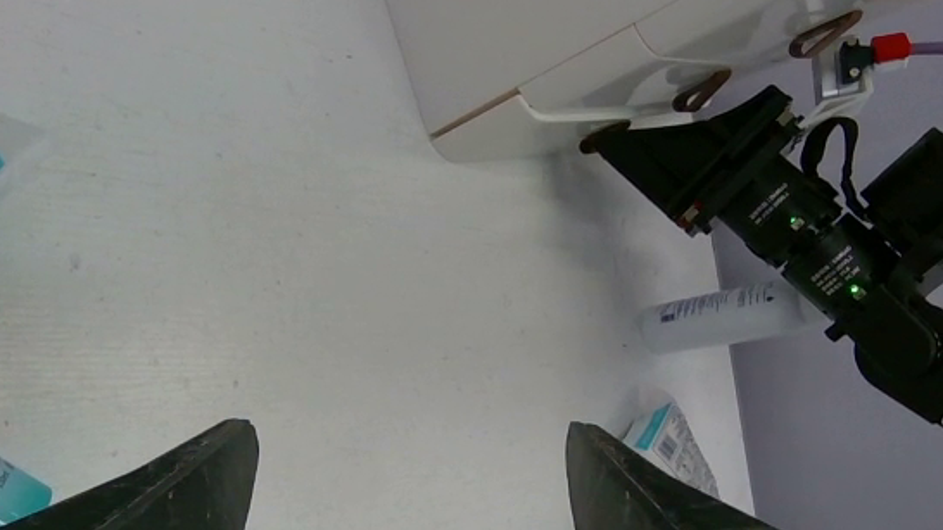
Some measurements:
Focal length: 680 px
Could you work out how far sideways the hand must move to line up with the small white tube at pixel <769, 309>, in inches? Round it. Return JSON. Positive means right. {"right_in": 10}
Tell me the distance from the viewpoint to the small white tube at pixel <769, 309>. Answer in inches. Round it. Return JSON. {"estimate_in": 20}
